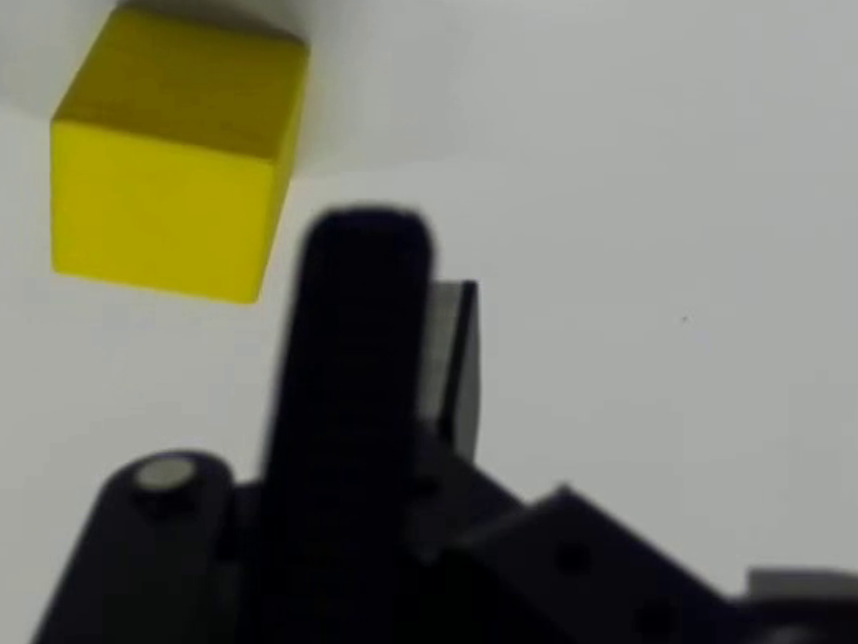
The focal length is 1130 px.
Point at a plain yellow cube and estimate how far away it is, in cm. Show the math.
Location: (177, 116)
Edges: (147, 286), (194, 23)
Size in the image = sqrt((194 - 147)^2 + (286 - 23)^2) = 267 px
Actual size: about 6.7 cm
Depth = focal length * actual size / size in the image = 1130 * 6.7 / 267 = 28.4 cm
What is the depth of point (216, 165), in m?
0.256
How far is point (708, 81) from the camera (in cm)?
30.5
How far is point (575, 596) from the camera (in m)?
0.085
